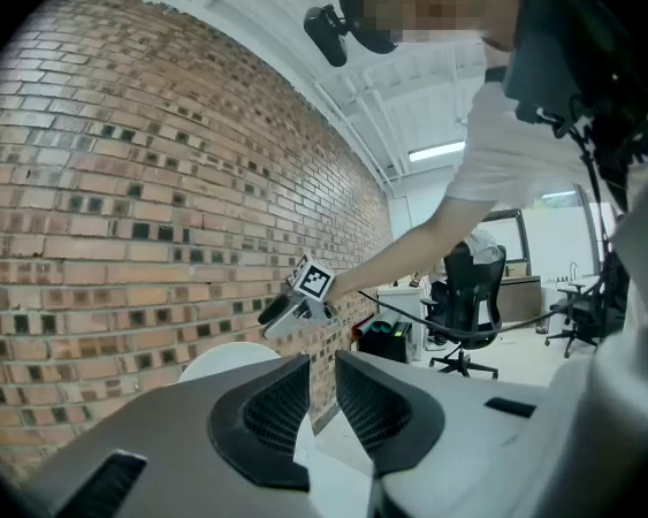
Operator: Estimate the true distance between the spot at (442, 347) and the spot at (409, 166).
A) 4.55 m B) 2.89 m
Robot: B
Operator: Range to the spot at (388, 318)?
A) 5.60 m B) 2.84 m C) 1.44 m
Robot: C
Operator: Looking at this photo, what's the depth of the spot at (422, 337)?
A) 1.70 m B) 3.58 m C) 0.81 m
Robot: A
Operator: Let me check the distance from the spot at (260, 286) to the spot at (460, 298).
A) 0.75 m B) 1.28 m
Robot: B
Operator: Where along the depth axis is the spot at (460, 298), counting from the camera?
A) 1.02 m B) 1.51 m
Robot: A
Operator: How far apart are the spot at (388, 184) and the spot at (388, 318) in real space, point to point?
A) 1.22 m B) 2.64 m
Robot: B
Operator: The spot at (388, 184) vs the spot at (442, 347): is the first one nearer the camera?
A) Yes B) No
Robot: B
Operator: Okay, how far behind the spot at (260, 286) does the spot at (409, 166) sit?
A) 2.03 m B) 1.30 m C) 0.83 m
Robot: A
